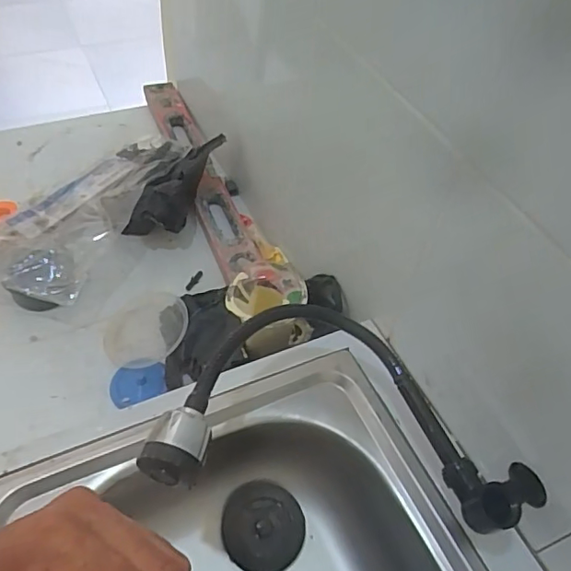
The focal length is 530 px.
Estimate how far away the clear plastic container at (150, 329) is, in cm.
74.6
